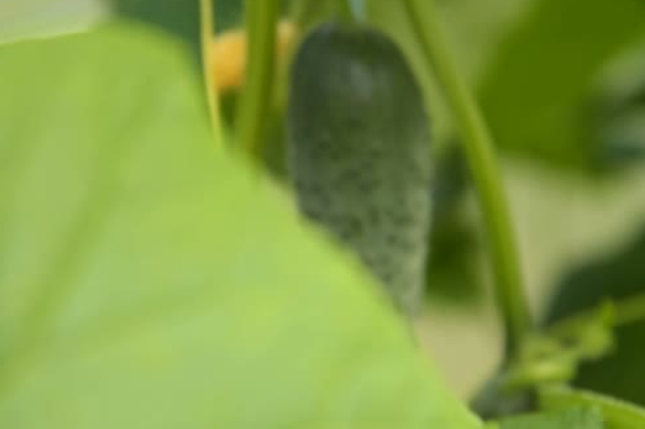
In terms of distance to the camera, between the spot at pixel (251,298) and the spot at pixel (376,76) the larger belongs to the spot at pixel (376,76).
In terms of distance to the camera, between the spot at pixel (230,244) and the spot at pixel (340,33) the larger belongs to the spot at pixel (340,33).
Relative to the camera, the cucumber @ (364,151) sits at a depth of 19 inches.
